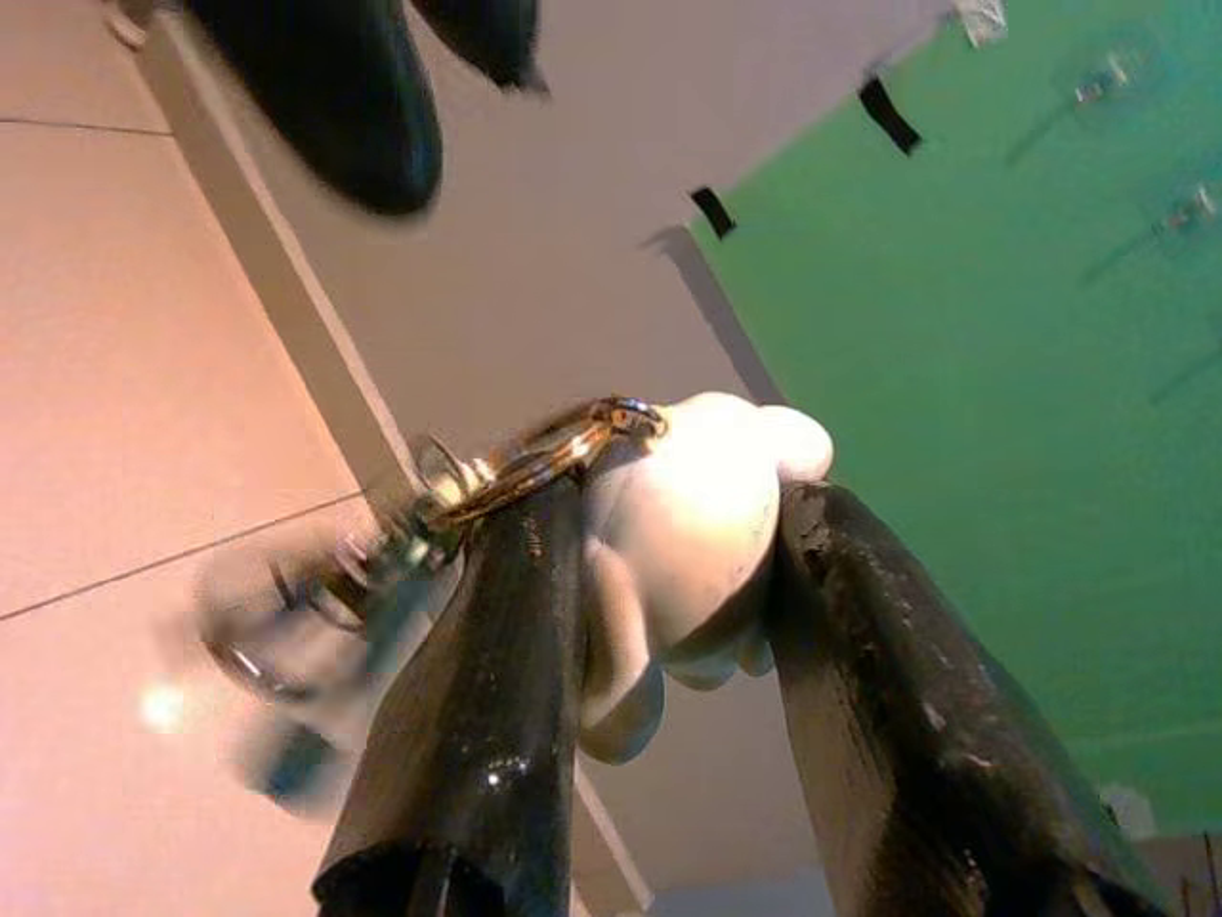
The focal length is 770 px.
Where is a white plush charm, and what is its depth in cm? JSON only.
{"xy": [680, 516], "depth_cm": 8.1}
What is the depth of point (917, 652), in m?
0.063
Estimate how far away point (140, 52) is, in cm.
102.4
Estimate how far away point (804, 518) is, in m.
0.082
